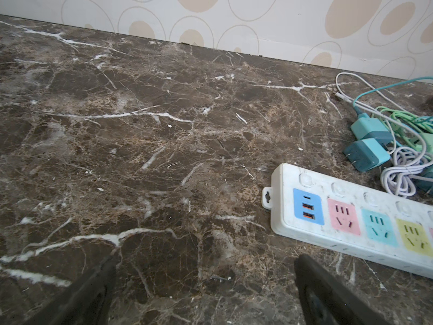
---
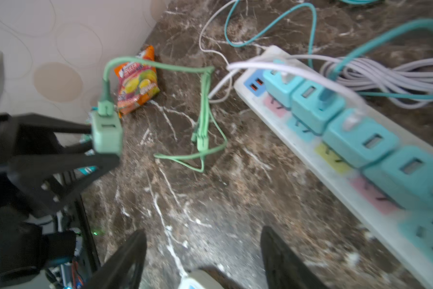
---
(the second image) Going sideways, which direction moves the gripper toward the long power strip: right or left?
right
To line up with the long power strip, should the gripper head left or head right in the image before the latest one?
right
